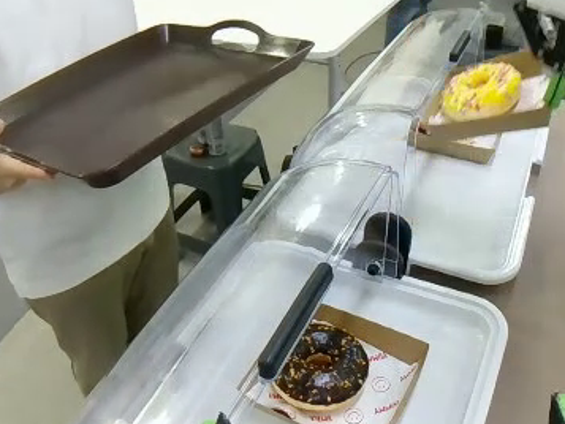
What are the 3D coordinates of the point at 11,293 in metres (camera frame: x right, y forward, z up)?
(-0.907, 1.760, -0.256)

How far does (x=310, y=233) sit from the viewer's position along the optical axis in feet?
2.236

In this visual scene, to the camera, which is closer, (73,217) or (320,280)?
(320,280)

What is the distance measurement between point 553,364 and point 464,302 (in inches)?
4.58

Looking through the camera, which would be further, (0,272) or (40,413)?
(0,272)

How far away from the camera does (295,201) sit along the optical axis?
28.58 inches

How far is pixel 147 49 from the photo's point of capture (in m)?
0.711

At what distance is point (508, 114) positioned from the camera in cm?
53.3

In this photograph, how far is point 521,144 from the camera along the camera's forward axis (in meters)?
0.843

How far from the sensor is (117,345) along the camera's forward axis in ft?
3.217

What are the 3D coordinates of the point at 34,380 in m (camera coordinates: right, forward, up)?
(-0.709, 1.468, -0.459)

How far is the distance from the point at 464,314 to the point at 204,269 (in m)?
0.282

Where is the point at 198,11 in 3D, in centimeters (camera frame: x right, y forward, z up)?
(-22.7, 144.4, 52.6)

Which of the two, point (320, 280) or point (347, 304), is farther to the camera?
point (347, 304)

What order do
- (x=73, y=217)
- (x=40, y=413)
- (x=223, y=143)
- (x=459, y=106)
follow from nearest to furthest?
(x=459, y=106), (x=73, y=217), (x=40, y=413), (x=223, y=143)

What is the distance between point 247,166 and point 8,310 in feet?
2.948

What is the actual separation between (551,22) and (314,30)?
0.904 m

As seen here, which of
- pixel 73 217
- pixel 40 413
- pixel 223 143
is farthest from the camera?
pixel 223 143

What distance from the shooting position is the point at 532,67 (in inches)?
22.38

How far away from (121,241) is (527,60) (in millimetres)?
607

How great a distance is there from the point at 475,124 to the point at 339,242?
20.9 cm

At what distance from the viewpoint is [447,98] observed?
1.952 feet

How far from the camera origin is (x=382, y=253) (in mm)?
584
